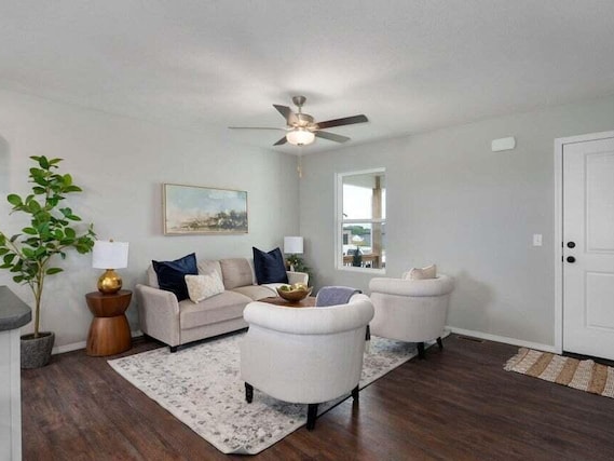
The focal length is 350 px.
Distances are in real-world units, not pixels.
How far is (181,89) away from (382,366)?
308 centimetres

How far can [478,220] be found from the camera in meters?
3.98

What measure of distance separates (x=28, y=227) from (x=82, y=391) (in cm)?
170

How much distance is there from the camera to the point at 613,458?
6.09ft

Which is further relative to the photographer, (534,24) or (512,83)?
(512,83)

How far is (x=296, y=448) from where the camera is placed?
78.1 inches

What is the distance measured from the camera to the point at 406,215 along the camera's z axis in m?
4.60

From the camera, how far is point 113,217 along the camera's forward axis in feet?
12.8

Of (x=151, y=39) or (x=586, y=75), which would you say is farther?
(x=586, y=75)

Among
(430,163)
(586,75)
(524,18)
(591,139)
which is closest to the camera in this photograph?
(524,18)

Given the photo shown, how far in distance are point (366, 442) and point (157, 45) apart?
2896 millimetres

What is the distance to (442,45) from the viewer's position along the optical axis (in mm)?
2342

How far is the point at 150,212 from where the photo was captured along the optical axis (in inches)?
165

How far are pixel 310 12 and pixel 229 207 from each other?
10.7 feet

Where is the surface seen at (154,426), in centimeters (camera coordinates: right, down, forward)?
(-96, 124, 222)

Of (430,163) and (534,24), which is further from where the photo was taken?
(430,163)

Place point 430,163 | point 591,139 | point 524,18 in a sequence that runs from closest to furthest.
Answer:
point 524,18 < point 591,139 < point 430,163

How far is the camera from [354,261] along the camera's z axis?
5.34 metres

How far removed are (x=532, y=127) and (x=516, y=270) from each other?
5.03 ft

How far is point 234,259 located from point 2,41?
3.09 meters

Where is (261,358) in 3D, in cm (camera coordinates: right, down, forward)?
(-29, 84, 228)

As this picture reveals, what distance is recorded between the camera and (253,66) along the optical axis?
106 inches

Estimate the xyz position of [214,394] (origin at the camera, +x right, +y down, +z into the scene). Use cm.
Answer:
(-69, 123, 262)
